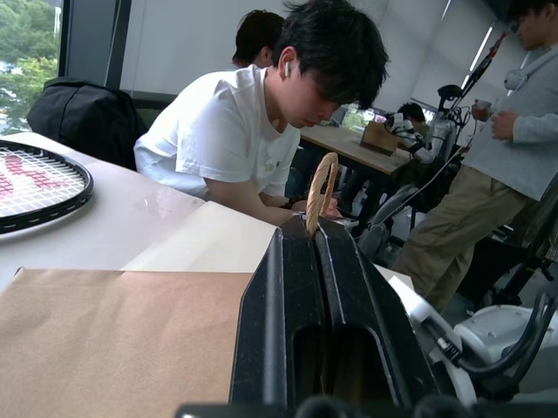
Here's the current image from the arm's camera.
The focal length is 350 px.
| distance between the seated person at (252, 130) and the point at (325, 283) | 75.2 centimeters |
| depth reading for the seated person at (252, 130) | 78.9 centimeters |
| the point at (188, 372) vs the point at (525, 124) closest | The point at (188, 372) |
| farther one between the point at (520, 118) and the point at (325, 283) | The point at (520, 118) |
